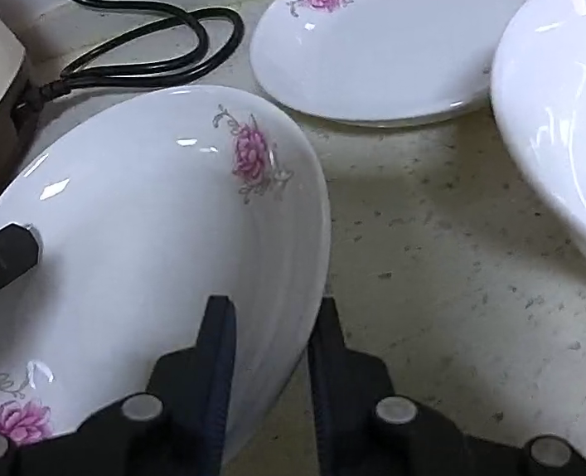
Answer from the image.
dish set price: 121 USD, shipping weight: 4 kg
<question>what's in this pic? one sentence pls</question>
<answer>A dark gripper is at the rim of a glossy white dish with pink flowers, with more white dishes and a black cable on a speckled surface.</answer>
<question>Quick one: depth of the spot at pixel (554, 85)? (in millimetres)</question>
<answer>About 118 mm.</answer>
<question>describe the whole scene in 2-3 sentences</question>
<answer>Three white dishes, all cut off by the frame, sit on a pale speckled surface, and pink floral prints show on two of them. A looped black cable lies at the upper left next to a partly visible object. Dark gripper fingers reach in from the bottom, around the rim of the nearest dish.</answer>
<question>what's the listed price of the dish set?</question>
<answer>121 USD</answer>
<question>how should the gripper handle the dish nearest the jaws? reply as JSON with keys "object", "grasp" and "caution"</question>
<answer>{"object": "white dish with pink flowers", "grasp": "pinch the rim between the two jaws", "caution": "close gently, the glossy surface may slip or chip"}</answer>
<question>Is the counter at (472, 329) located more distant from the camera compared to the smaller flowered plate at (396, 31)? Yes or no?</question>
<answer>No.</answer>
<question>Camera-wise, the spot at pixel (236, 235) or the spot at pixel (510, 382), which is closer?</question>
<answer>The spot at pixel (510, 382).</answer>
